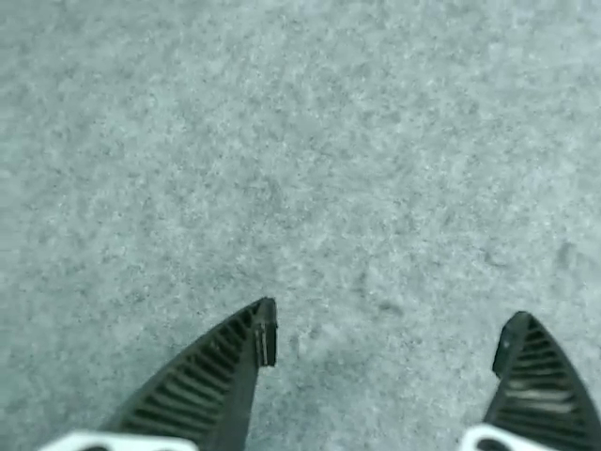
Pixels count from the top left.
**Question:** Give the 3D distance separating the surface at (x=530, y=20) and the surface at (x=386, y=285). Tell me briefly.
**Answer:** Measured in 3D, the distance from the surface at (x=530, y=20) to the surface at (x=386, y=285) is 14.9 cm.

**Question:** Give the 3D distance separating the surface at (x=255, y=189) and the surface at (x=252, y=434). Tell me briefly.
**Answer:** Measured in 3D, the distance from the surface at (x=255, y=189) to the surface at (x=252, y=434) is 10.4 cm.

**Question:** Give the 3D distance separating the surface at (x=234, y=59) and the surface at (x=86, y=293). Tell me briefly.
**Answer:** Measured in 3D, the distance from the surface at (x=234, y=59) to the surface at (x=86, y=293) is 13.0 cm.

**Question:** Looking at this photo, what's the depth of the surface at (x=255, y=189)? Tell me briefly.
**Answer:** Seen from the camera, the surface at (x=255, y=189) lies at a depth of 19.5 cm.

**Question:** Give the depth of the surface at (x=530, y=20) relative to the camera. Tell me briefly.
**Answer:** From where the picture was taken, the surface at (x=530, y=20) is about 20.8 cm away.

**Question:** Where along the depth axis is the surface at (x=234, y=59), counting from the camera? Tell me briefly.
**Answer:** The estimated depth of the surface at (x=234, y=59) from the camera is 21.2 cm.

